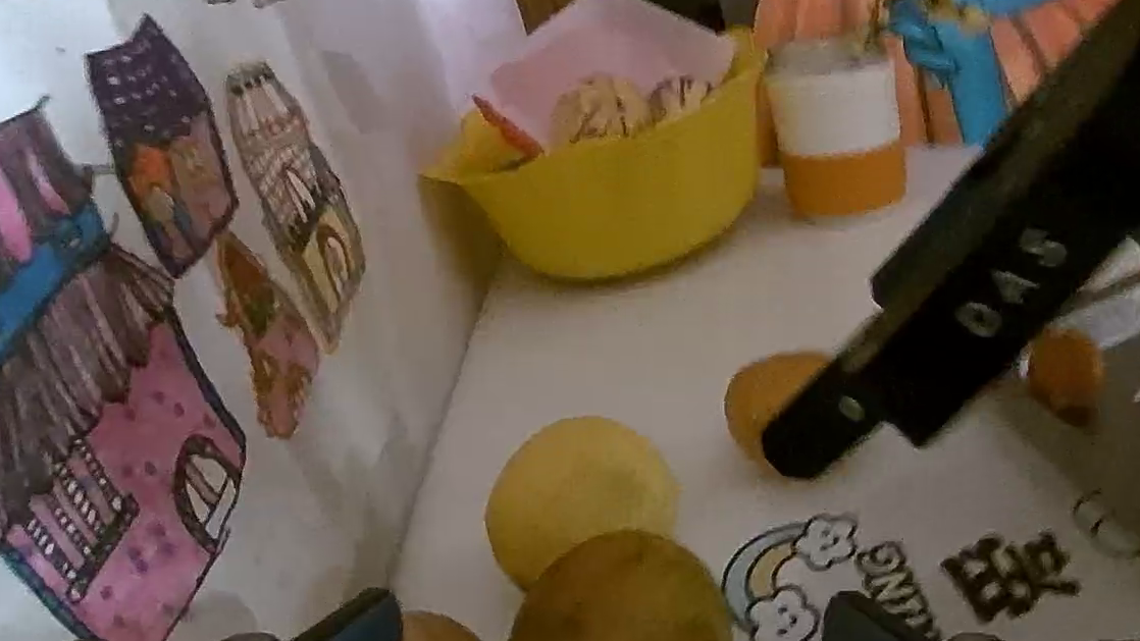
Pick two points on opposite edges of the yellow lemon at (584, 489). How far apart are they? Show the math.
Actual size ~ 5.6 cm
Opposite edges: (485, 525), (665, 460)
Apparent size = sqrt((665 - 485)**2 + (525 - 460)**2) = 191 px
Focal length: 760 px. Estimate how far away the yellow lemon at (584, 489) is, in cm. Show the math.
Distance from the camera = focal length * actual size / apparent size = 760 * 5.6 / 191 = 22.3 cm
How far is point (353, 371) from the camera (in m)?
0.26
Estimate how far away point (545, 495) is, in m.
0.20
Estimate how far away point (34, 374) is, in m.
0.12
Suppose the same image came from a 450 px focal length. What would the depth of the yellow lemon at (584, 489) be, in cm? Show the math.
Distance from the camera = focal length * actual size / apparent size = 450 * 5.6 / 191 = 13.2 cm
